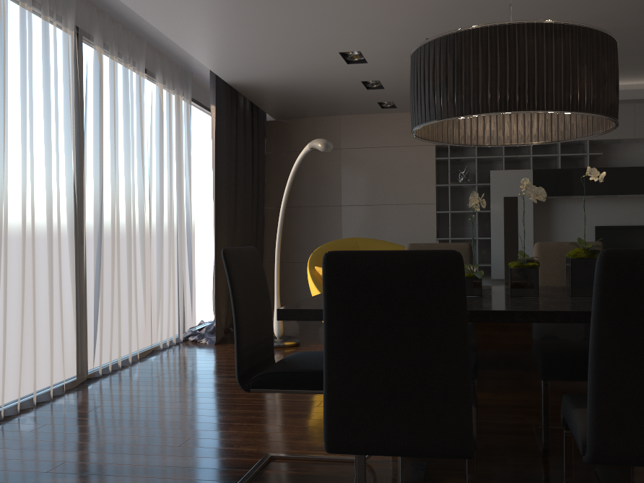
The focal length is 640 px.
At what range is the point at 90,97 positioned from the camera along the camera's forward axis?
4.73 meters

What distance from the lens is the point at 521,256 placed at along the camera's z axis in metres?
2.49

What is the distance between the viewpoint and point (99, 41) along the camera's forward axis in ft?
15.6

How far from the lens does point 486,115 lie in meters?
2.12

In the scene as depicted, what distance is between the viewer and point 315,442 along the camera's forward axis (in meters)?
3.13

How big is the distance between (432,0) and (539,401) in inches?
105

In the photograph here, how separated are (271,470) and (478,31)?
1.97m

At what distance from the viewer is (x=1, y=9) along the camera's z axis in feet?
12.1

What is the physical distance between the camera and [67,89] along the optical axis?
4.34 m

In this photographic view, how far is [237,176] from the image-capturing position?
23.1ft

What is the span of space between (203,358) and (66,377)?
128 centimetres

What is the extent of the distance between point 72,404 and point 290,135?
4766 mm

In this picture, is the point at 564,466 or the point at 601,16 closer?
the point at 564,466

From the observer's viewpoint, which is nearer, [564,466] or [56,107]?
[564,466]

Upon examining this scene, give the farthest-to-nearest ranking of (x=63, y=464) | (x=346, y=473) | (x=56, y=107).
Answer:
1. (x=56, y=107)
2. (x=63, y=464)
3. (x=346, y=473)

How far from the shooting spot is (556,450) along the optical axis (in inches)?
94.0

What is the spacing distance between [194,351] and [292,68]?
2.66 meters

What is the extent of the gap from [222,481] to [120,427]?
107cm

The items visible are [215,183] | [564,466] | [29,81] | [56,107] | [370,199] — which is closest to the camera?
[564,466]

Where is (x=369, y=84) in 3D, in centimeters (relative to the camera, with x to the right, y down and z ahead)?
(47, -156, 628)

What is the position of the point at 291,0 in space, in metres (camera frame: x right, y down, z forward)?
(-0.19, -1.52, 4.04)

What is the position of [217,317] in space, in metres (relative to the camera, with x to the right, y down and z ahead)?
(-1.00, 0.73, 6.24)

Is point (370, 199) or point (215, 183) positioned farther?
point (370, 199)
